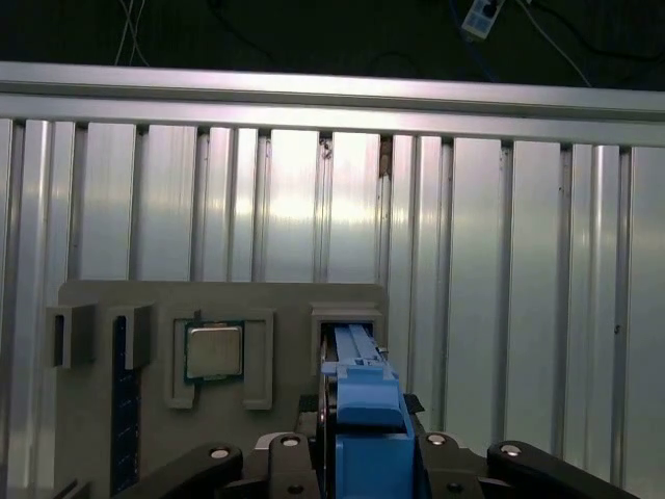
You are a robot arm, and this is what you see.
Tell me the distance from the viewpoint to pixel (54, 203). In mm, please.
266 millimeters
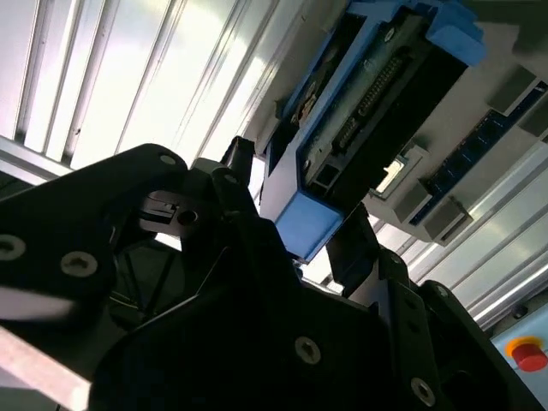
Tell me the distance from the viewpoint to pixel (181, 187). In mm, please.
101 millimeters
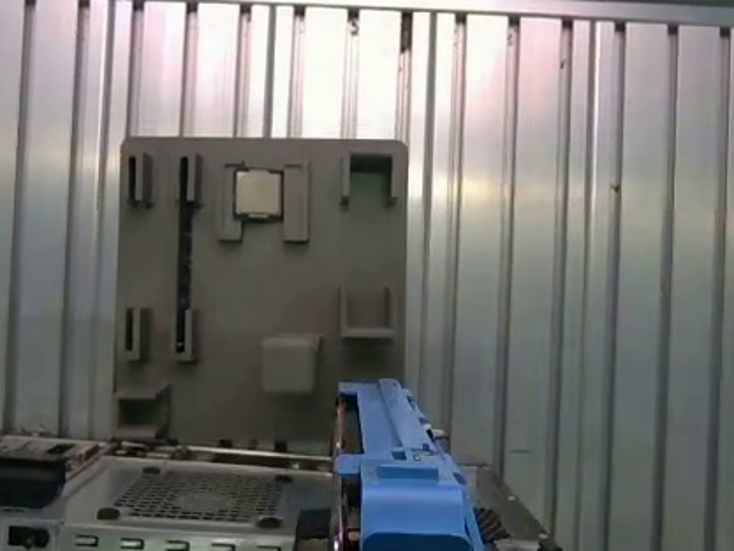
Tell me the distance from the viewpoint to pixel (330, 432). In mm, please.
501 millimeters
